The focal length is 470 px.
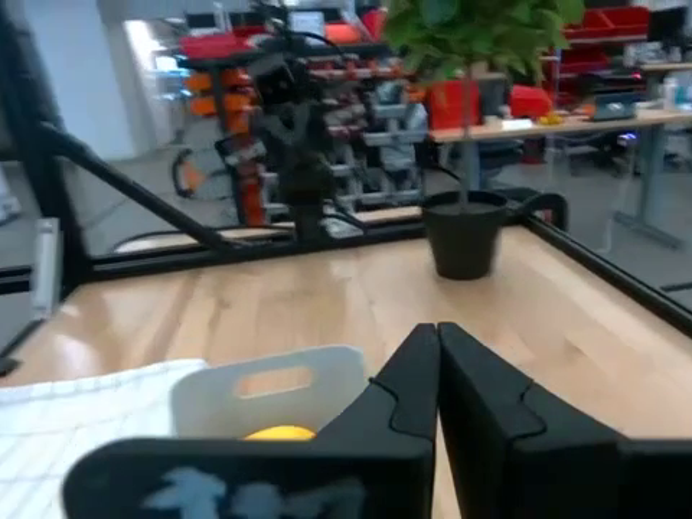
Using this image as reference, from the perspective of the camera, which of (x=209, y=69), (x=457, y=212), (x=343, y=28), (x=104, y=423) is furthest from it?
(x=209, y=69)

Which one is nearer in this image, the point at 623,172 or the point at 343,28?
the point at 343,28

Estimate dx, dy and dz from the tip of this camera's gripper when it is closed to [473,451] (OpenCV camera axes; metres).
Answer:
(-0.001, 0.011, -0.037)

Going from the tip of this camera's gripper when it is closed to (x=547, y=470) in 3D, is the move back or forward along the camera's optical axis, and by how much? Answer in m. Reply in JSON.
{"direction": "back", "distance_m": 0.062}

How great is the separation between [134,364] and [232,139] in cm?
27.4

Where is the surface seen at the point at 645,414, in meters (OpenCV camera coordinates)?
(0.243, 0.126, 0.354)

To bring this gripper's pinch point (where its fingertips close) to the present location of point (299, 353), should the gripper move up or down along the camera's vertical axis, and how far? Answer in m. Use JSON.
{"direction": "down", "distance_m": 0.052}

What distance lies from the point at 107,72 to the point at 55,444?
5646mm

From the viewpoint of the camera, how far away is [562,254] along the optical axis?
2.193 feet

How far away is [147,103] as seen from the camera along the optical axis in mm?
5339

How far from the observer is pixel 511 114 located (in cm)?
278.5

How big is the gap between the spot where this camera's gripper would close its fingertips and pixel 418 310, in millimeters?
461

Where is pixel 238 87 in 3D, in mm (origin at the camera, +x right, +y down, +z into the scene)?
(-609, -988, 2736)

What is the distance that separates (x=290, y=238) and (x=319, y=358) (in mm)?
461

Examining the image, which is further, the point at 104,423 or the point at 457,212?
the point at 457,212

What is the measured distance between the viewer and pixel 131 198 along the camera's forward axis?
725 millimetres

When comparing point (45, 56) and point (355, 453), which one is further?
point (45, 56)

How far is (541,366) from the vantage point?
1.412ft

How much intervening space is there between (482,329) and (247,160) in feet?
1.108

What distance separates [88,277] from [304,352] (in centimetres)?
54.7

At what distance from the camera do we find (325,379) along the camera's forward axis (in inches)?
14.60

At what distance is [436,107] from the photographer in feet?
8.184

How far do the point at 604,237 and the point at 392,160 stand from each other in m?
1.633

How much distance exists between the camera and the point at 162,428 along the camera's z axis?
1.266ft

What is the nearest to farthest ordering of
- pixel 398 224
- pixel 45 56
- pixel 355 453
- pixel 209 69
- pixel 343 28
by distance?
1. pixel 355 453
2. pixel 398 224
3. pixel 343 28
4. pixel 209 69
5. pixel 45 56

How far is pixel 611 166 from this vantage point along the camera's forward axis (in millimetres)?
4443

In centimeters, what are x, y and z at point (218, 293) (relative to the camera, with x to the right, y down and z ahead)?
(-17.7, 4.8, 67.1)
